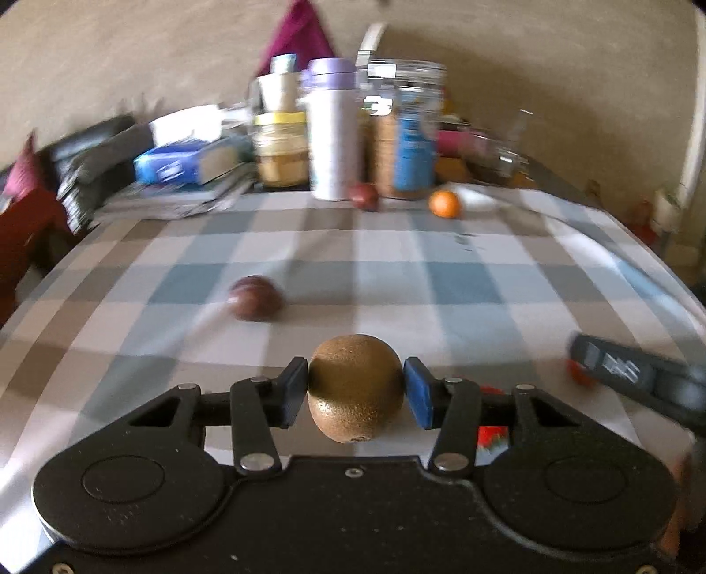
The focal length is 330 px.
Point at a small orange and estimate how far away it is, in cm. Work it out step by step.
Pixel: (445, 204)
Edges: (428, 204), (461, 204)
Size in the image = 461 − 428 = 33 px
Real size ≈ 4.1 cm
Depth = focal length × real size ÷ size in the image = 330 × 4.1 ÷ 33 = 41.0 cm
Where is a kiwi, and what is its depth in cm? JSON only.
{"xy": [356, 387], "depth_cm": 12.4}
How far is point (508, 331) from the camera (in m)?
0.235
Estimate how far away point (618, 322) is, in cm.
23.6
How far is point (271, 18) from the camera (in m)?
1.071
